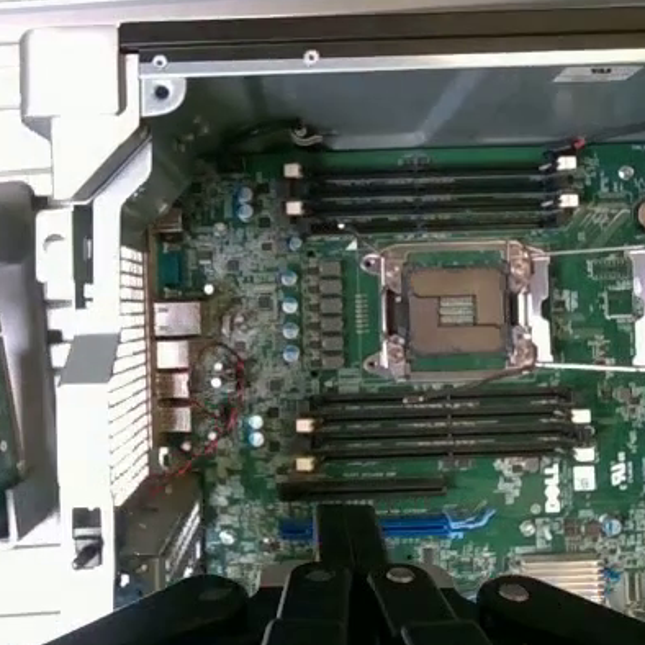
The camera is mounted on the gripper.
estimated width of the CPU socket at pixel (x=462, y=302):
9 cm
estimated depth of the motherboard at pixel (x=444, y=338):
36 cm
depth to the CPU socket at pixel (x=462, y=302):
36 cm
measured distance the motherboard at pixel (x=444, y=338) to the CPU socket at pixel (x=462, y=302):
2 cm
